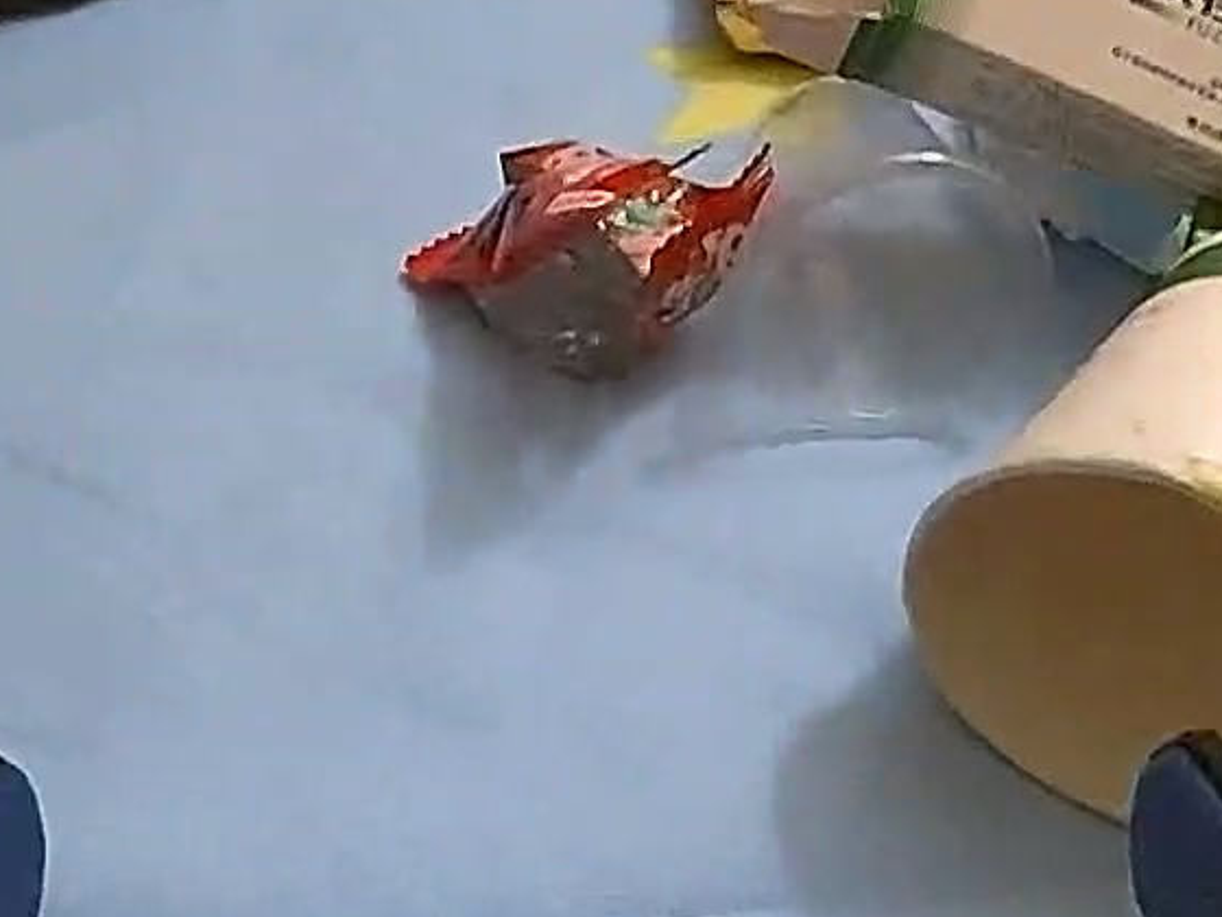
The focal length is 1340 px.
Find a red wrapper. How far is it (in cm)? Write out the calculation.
Position in the image: (588, 252)
Opposite edges: (503, 171), (711, 290)
Size in pixels = √((711 - 503)² + (290 - 171)²) = 240 px
True size ≈ 4.0 cm
Depth = focal length · true size / size in pixels = 1340 · 4.0 / 240 = 22.3 cm
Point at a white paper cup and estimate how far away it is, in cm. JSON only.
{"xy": [1205, 538], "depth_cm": 13.5}
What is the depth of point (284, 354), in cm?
23.2
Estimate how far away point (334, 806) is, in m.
0.17
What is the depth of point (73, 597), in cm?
19.9
